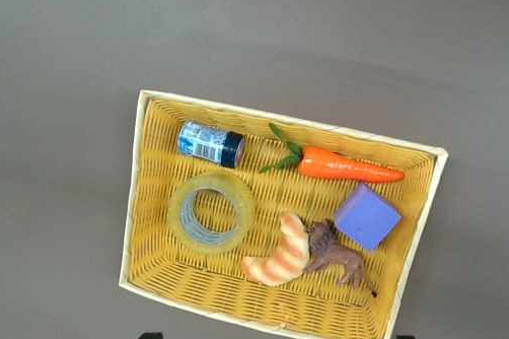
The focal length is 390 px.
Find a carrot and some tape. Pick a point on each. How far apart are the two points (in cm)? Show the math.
Carrot: pixel (318, 161), depth ≈ 52.3 cm
Tape: pixel (197, 238), depth ≈ 54.7 cm
Offset across the image ≈ 19.8 cm
Depth offset = 54.7 − 52.3 = 2.4 cm
Straight-line distance = √(offset across the image² + depth offset²) = √(19.8² + 2.4²) = 19.9 cm
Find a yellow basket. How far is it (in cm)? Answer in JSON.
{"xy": [309, 309], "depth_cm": 57.5}
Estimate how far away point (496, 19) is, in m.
0.506
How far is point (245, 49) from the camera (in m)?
0.535
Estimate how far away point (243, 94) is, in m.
0.548
